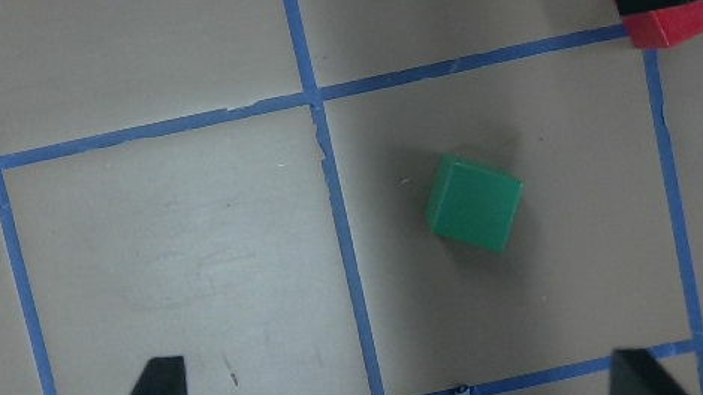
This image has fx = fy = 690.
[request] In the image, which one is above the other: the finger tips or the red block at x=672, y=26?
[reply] the red block at x=672, y=26
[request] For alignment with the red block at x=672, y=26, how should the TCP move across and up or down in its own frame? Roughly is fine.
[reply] 0.20 m to the right, 0.09 m up
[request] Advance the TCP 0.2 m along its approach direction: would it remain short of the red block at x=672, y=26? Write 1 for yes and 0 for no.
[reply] 1
